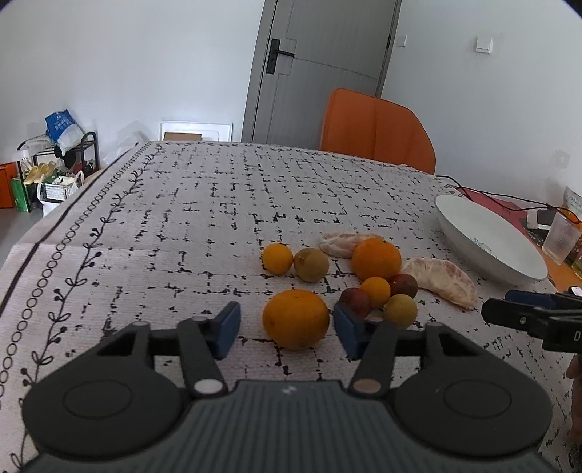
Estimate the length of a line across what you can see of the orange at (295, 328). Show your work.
Physical size ≈ 3.6 cm
Opposite edges: (295, 289), (295, 350)
Size in the image = 350 - 289 = 61 px
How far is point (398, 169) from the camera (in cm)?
55.7
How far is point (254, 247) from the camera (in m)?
0.23
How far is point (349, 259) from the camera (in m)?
0.24
